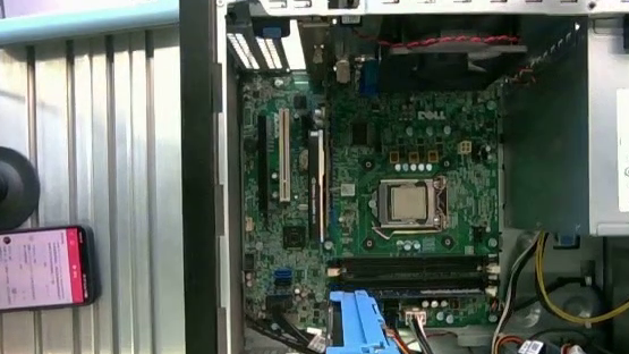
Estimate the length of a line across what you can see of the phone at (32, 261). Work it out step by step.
True size: about 7.6 cm
Endpoints: (30, 230), (36, 308)
Size in the image = sqrt((36 - 30)^2 + (308 - 230)^2) = 78 px
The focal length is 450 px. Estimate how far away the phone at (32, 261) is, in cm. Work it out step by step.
Distance from the camera = focal length * true size / size in the image = 450 * 7.6 / 78 = 43.8 cm
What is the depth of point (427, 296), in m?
0.421
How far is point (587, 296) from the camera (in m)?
0.436
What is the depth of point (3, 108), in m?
0.445
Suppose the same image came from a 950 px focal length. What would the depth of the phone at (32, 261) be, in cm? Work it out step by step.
Distance from the camera = focal length * true size / size in the image = 950 * 7.6 / 78 = 92.6 cm
